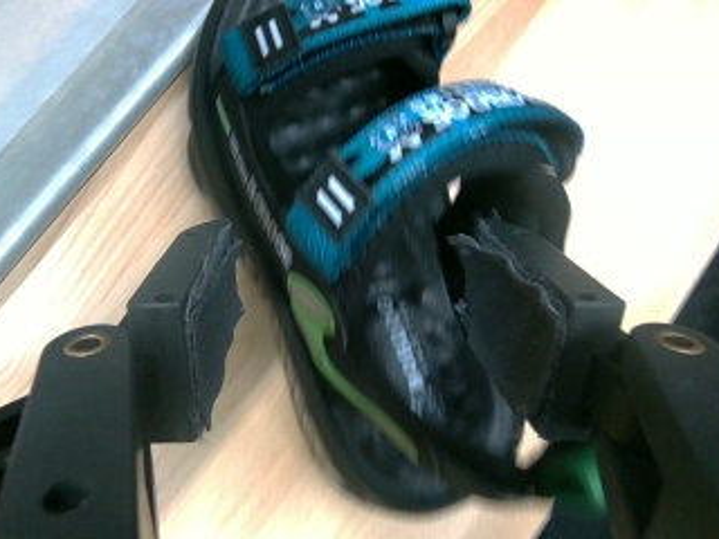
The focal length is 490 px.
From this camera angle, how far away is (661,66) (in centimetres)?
21.2

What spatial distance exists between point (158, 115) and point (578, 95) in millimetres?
164

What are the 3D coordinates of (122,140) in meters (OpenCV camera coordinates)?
(-0.084, -0.046, 0.167)

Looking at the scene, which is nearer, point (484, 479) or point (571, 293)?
point (571, 293)

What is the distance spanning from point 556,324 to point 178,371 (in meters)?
0.06

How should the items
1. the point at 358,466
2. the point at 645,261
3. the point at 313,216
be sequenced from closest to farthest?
1. the point at 313,216
2. the point at 358,466
3. the point at 645,261

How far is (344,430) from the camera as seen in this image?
5.80 inches

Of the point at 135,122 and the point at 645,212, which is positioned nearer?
the point at 135,122

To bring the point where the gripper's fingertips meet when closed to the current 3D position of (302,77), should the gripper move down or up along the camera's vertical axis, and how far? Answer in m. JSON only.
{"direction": "up", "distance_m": 0.050}

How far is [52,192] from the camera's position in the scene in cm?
15.8

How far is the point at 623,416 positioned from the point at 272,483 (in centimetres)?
12.6

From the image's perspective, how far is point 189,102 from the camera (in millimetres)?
170

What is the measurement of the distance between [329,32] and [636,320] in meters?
0.16

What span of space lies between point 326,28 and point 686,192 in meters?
0.17

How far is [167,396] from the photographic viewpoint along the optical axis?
77 mm

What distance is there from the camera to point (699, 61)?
0.22 meters

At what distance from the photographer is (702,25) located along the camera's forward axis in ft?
0.71

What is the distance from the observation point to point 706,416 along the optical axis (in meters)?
0.06

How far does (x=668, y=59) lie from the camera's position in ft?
0.70

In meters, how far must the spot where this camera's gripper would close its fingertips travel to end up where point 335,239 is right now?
0.009

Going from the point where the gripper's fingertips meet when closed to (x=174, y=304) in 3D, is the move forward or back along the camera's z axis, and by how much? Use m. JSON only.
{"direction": "back", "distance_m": 0.033}

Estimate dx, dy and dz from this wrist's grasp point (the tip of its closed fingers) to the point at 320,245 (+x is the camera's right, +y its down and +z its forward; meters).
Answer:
(-0.006, -0.001, 0.011)

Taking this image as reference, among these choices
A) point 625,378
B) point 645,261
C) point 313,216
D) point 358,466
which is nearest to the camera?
point 625,378

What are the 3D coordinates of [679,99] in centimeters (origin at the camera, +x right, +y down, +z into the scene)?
(13.2, -7.0, 21.2)

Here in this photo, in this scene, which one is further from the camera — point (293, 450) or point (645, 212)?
point (645, 212)

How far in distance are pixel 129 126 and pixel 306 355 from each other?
0.10 metres

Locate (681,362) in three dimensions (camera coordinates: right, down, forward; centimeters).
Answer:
(4.4, 1.3, 7.0)
